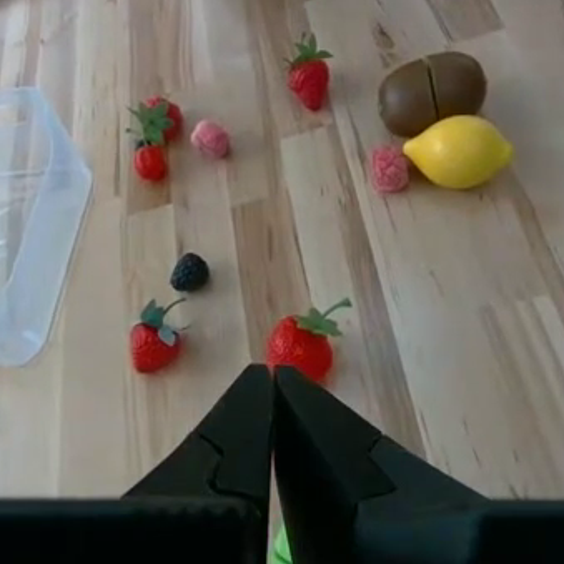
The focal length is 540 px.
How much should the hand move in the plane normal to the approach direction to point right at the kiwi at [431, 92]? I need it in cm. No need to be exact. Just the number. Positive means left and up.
(-11, 6)
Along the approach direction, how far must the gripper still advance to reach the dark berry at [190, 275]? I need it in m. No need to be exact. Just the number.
0.24
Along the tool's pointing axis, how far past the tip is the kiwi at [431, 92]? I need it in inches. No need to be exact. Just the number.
10
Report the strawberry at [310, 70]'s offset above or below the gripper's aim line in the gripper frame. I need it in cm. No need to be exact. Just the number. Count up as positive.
8
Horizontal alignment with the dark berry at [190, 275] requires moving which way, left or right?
left
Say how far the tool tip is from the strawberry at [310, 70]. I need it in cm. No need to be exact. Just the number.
33
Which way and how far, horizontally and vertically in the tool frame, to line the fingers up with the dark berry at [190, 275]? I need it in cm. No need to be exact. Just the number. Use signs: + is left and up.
(4, -5)
